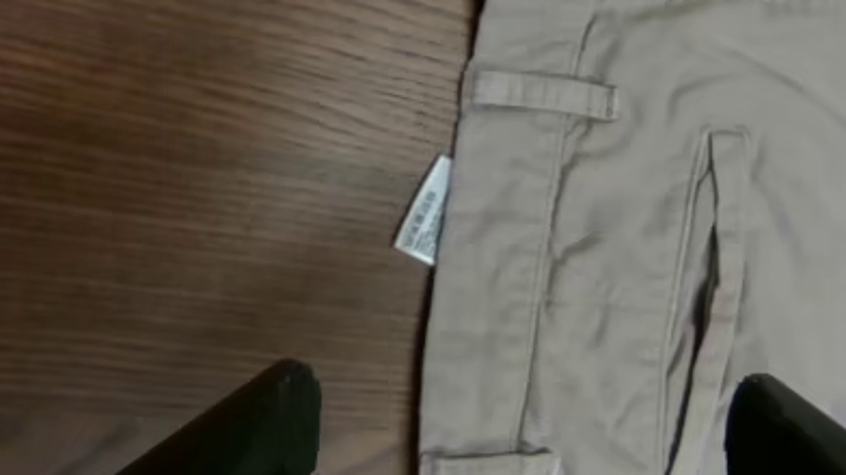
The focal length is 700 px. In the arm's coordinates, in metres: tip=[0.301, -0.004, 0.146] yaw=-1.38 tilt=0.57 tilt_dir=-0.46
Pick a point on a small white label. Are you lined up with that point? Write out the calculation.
Small white label: at (424, 206)
Spot straight below the gripper: (361, 241)
Offset right in the image ≈ 0.022 m
Offset up in the image ≈ 0.012 m
Image right, in the arm's axes = (cos(yaw), sin(yaw)) = (cos(-1.38), sin(-1.38)) = (0.190, -0.982)
Image up, in the arm's axes = (-sin(yaw), cos(yaw)) = (0.982, 0.190)
Move = offset right × image right + offset up × image up = 0.022 × (0.190, -0.982) + 0.012 × (0.982, 0.190) = (0.016, -0.019) m
Target = tip + move = (0.301, -0.004) + (0.016, -0.019) = (0.317, -0.023) m
Length of the move = √(0.016² + (-0.019)²) = 0.025 m
Lined up (within 0.02 m)? 0.025 ≥ 0.02, so no
